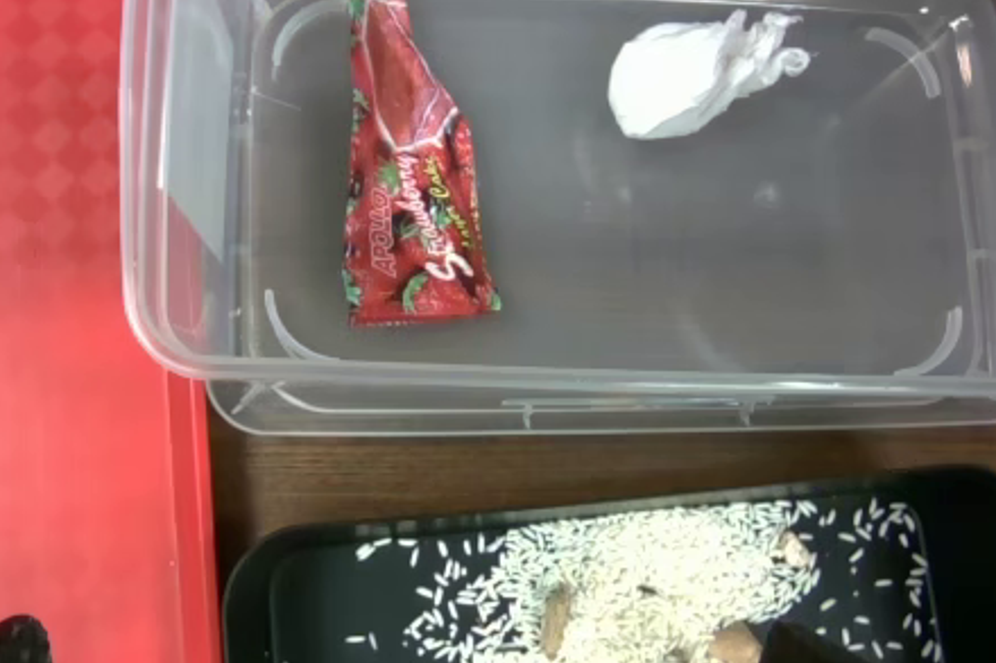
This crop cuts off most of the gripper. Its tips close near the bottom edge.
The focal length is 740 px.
Wrist camera view: which way, up or down, to aim the gripper at the red wrapper? Reply in plain English.
Answer: Up, in its own frame.
Would the red wrapper remain out ahead of the end effector after it moves 12 centimeters forward? Reply YES or NO.
Answer: YES
